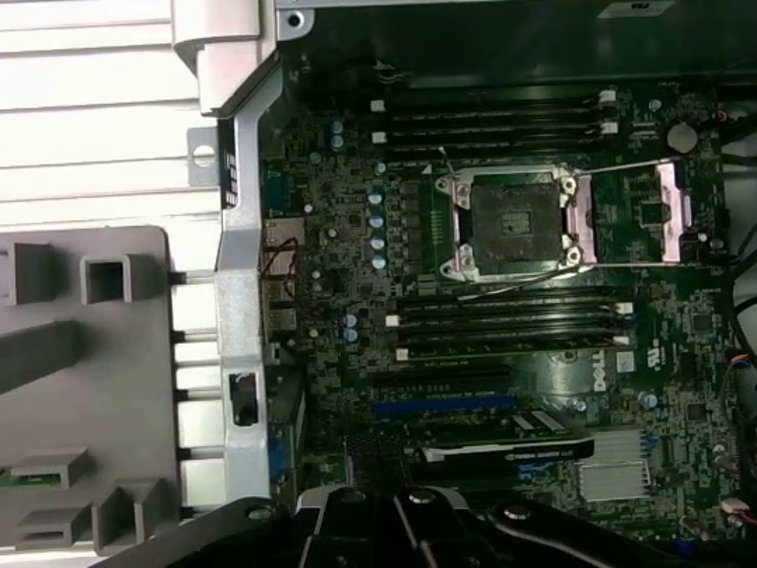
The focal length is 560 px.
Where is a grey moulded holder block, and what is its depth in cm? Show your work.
Position in the image: (124, 276)
Endpoints: (80, 280), (156, 277)
Apparent span = sqrt((156 - 80)^2 + (280 - 277)^2) = 76 px
Actual span ≈ 5.0 cm
Distance from the camera = focal length * actual span / apparent span = 560 * 5.0 / 76 = 36.8 cm
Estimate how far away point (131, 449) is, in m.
0.369
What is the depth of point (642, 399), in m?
0.362
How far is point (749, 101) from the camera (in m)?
0.384
